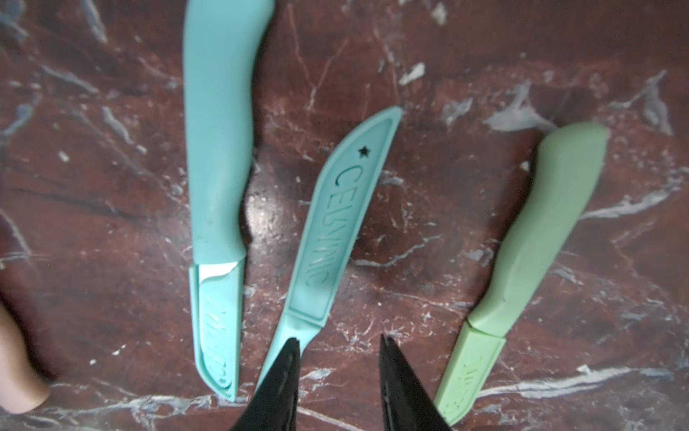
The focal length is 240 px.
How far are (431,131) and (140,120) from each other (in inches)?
3.72

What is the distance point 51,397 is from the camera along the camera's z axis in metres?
0.133

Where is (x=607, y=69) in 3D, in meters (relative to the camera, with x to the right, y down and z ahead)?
(0.084, -0.041, 0.075)

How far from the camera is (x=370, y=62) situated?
0.072m

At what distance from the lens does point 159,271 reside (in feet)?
0.332

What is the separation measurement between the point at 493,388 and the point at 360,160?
0.506 ft

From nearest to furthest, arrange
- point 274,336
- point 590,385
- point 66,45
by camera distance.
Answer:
1. point 66,45
2. point 274,336
3. point 590,385

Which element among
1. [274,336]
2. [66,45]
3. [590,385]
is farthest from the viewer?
[590,385]

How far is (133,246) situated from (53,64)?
0.193ft

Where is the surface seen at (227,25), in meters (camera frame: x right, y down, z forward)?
(-0.028, -0.044, 0.061)

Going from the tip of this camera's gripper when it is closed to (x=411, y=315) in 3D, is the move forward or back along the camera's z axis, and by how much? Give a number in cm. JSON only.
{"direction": "forward", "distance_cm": 2.0}

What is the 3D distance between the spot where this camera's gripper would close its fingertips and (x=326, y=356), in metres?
0.037

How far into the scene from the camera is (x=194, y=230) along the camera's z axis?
0.277 ft

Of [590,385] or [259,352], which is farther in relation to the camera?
[590,385]

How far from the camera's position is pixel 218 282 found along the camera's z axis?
0.315ft

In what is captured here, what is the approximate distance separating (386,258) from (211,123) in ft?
0.254

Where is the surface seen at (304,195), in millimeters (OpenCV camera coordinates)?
(-12, -6, 89)

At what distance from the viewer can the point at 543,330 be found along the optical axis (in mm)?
123

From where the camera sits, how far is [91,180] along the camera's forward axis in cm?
8.4

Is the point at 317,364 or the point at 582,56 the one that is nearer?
the point at 582,56

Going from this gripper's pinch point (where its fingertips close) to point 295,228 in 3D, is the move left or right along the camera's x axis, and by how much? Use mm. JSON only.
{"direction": "left", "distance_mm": 18}

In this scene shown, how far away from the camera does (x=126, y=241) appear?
95mm

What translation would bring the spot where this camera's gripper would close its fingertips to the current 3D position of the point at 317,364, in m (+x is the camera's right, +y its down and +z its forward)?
(-0.012, 0.025, 0.033)

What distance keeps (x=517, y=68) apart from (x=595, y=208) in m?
0.065

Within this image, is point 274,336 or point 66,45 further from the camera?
point 274,336

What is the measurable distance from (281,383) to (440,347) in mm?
92

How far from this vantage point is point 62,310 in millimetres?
108
